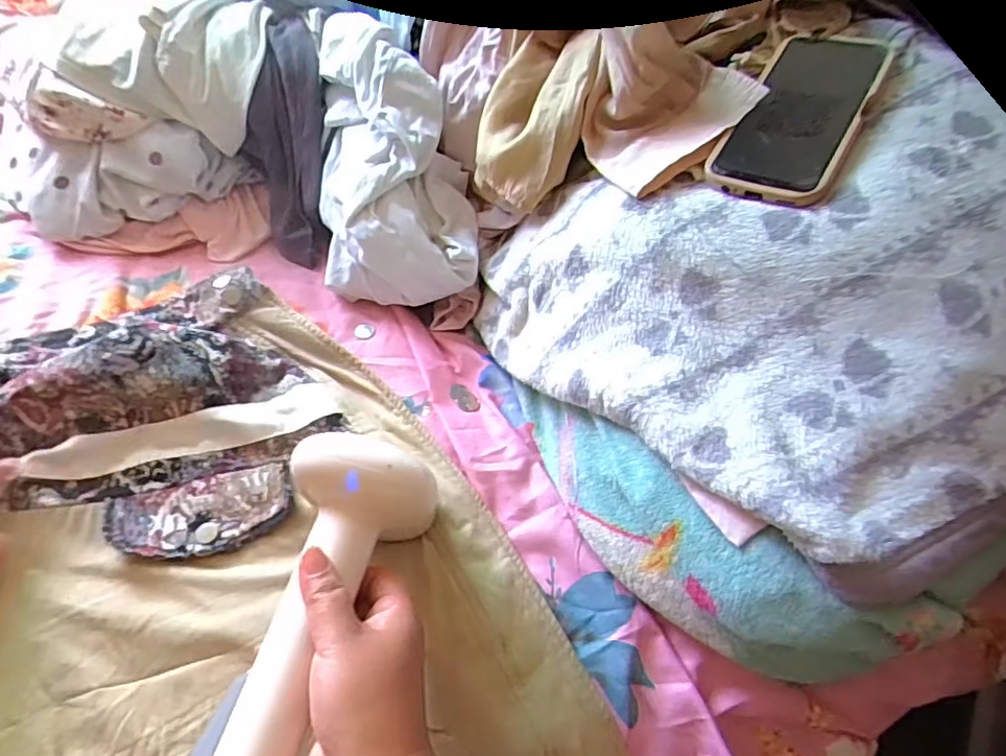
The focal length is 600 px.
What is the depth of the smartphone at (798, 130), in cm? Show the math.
Opposite edges: (842, 37), (757, 197)
True span across the view ≈ 13.4 cm
Apparent span = √((842 − 757)² + (197 − 37)²) = 181 px
Distance = focal length × true span / apparent span = 600 × 13.4 / 181 = 44.4 cm
